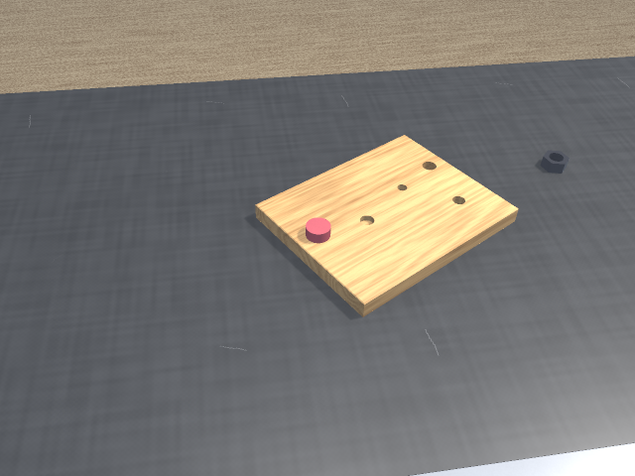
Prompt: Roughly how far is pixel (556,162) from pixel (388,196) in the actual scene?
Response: 0.13 meters

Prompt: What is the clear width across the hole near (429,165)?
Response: 0.01 meters

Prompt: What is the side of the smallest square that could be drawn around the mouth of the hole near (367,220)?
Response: 0.01 meters

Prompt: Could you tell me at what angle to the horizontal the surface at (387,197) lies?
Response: 0°

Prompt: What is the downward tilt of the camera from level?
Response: 43°

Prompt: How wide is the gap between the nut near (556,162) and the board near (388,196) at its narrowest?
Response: 0.06 meters

